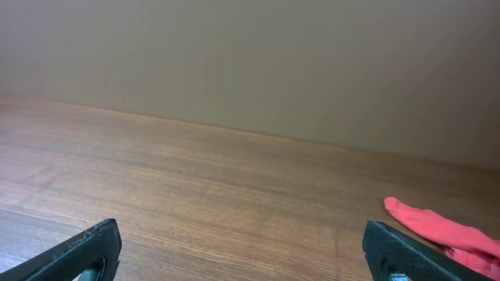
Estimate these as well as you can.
The left-right offset of the red garment at pixel (471, 248) with respect to the end effector is 286 millimeters right.
Projected onto the approach axis, the distance from the fingertips to the red garment at pixel (471, 248) comes to 166 millimeters.
